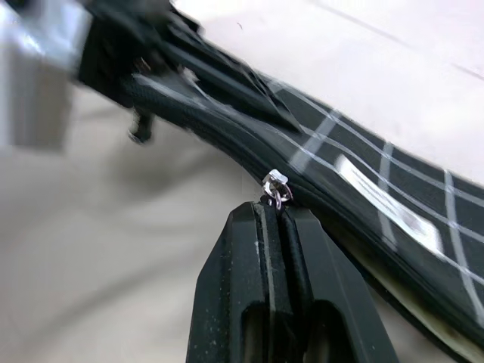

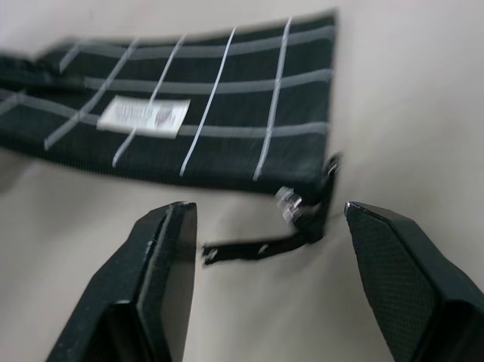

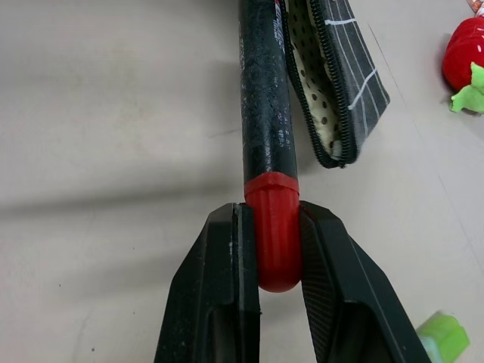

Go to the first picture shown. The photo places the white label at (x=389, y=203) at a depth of 12.3 centimetres.
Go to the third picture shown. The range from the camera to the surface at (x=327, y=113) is 15.0 centimetres.
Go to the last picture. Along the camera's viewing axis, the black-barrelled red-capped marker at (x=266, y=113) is 10.1 centimetres out.
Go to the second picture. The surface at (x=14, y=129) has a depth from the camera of 18.5 centimetres.
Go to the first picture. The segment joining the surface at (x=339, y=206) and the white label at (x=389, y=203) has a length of 4.2 centimetres.
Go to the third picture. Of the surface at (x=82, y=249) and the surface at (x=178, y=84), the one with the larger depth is the surface at (x=178, y=84).
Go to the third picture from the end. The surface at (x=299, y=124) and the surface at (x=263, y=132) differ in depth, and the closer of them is the surface at (x=263, y=132).
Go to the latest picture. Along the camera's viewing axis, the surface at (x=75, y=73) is 15.5 centimetres out.
